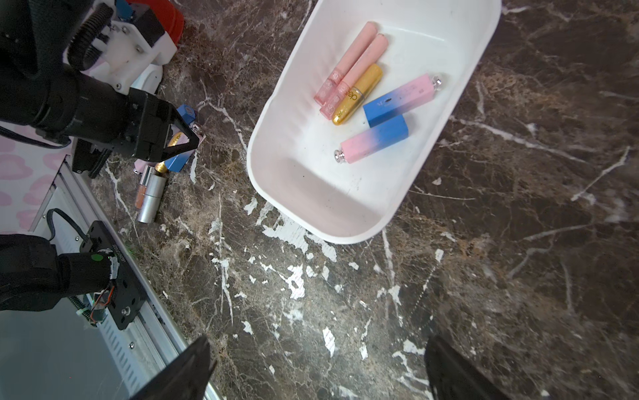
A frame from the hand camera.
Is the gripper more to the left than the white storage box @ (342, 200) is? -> Yes
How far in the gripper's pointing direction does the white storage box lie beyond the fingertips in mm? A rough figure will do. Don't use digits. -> One hundred seventy-one millimetres
